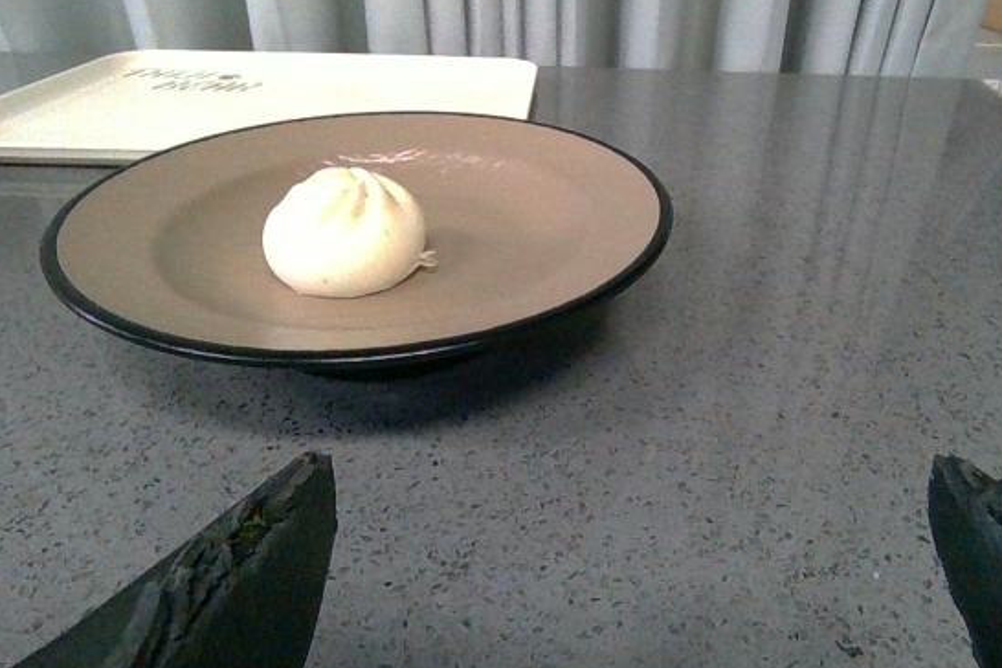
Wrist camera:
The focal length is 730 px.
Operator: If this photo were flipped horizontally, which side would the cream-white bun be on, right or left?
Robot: right
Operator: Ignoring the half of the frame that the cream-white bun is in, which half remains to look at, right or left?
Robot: right
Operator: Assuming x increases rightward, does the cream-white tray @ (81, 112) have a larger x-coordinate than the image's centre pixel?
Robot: no
